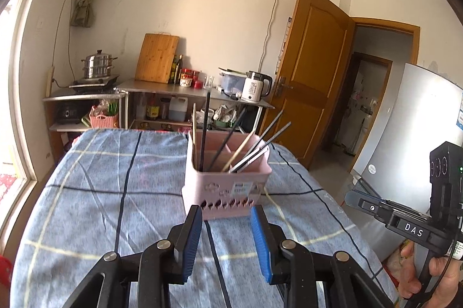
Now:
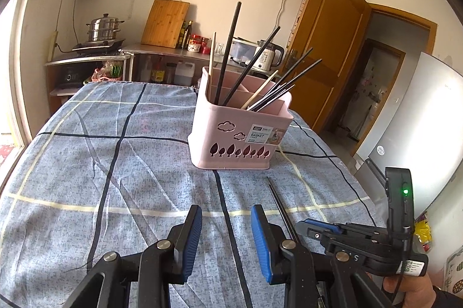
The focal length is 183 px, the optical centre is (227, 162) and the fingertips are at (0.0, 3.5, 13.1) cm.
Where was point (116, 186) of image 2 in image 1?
[125, 239]
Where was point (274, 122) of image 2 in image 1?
[254, 177]
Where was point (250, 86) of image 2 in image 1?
[232, 143]
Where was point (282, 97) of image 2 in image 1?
[262, 152]
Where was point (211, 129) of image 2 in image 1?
[199, 190]
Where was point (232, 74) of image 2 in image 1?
[217, 134]
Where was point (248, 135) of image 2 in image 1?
[231, 191]
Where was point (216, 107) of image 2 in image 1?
[201, 174]
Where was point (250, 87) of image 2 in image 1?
[233, 144]
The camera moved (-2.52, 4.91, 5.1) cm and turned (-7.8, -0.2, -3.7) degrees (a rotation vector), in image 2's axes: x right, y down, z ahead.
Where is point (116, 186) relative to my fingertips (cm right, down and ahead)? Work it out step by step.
Same point in image 1: (125, 239)
Lens distortion: too large to triangulate
Estimated depth ≈ 21.1 cm
Right of the camera ≈ -15.0 cm
Down from the camera ≈ 3.2 cm
From the fingertips = (right, down, depth) − fingertips = (-15.0, 3.2, 21.1) − (0.0, 3.5, 13.1) = (-15.0, -0.3, 8.0) cm
Between the fingers? no
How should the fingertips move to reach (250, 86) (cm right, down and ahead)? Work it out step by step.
Same point in image 1: (232, 143)
Lens distortion: too large to triangulate
Estimated depth ≈ 31.1 cm
Right of the camera ≈ 4.1 cm
Down from the camera ≈ -13.9 cm
From the fingertips = (right, down, depth) − fingertips = (4.1, -13.9, 31.1) − (0.0, 3.5, 13.1) = (4.1, -17.4, 18.0) cm
Between the fingers? no
